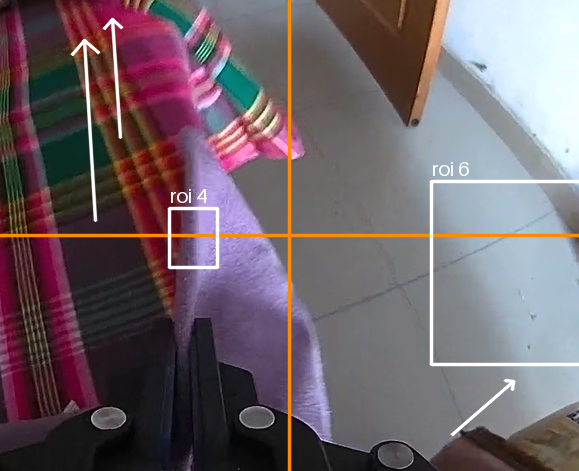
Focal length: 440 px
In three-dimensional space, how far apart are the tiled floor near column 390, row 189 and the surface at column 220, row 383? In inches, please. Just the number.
42.6
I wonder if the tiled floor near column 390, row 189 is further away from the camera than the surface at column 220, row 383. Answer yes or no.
Yes
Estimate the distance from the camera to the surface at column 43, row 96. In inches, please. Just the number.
9.6
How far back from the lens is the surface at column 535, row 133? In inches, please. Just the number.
45.0
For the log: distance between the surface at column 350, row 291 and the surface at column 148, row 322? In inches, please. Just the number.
32.8
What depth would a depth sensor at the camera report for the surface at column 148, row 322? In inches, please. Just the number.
6.6
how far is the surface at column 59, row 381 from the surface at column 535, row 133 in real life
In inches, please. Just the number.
52.9
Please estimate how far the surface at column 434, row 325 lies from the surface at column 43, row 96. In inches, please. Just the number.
35.2
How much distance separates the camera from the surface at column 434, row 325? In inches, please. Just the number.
36.8
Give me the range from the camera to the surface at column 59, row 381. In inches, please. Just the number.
5.9
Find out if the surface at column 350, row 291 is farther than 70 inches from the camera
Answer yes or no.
No
